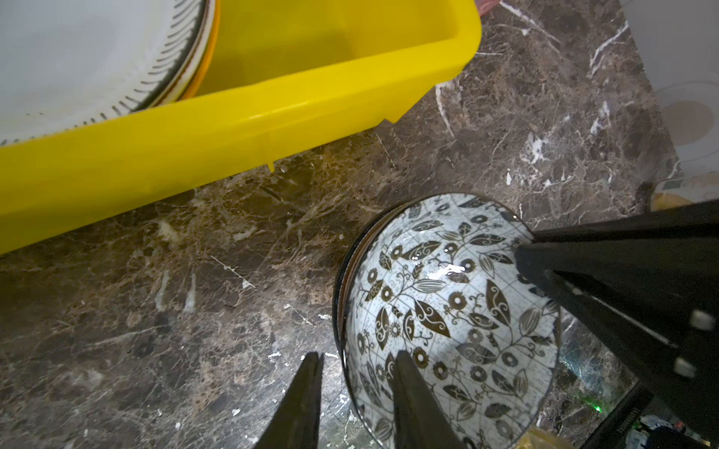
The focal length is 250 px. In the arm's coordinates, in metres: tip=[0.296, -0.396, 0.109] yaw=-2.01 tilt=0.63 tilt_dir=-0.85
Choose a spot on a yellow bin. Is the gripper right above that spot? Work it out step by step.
Yellow bin: at (273, 97)
Going straight down, the gripper lands at: (347, 358)
Error right in the image ≈ -0.032 m
Error up in the image ≈ 0.092 m
Image right, in the arm's axes = (cos(yaw), sin(yaw)) = (cos(-2.01), sin(-2.01)) = (-0.425, -0.905)
Image up, in the arm's axes = (-sin(yaw), cos(yaw)) = (0.905, -0.425)
Move = error right * image right + error up * image up = -0.032 * (-0.425, -0.905) + 0.092 * (0.905, -0.425) = (0.097, -0.010) m
Target = tip + move = (0.296, -0.396) + (0.097, -0.010) = (0.393, -0.406) m
Distance to move = sqrt(0.097^2 + (-0.010)^2) = 0.098 m
Lined up (within 0.02 m)? 0.098 >= 0.02, so no
